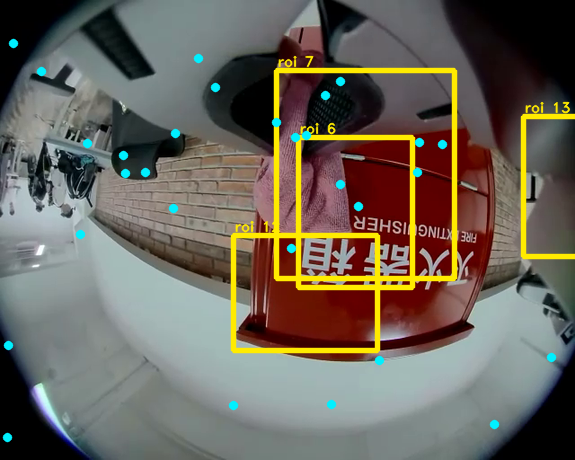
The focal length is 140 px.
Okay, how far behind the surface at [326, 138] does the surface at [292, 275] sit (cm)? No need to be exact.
approx. 5 cm
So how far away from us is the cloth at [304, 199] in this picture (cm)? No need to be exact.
approx. 11 cm
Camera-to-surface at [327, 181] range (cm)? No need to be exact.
approx. 11 cm
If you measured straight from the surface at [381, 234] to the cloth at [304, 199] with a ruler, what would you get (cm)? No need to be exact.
approx. 8 cm
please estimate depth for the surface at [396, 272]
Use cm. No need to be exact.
approx. 10 cm
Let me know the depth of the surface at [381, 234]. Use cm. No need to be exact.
approx. 11 cm
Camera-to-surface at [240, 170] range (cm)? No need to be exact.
approx. 52 cm
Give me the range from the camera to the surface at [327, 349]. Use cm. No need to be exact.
approx. 11 cm
